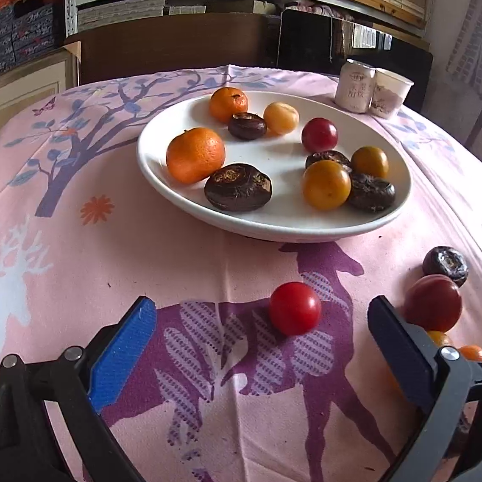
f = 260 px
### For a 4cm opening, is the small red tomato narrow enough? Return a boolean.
true

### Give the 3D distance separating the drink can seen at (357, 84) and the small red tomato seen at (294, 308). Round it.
40cm

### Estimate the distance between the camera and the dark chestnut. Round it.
16cm

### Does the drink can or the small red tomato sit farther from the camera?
the drink can

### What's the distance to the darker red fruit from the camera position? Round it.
12cm

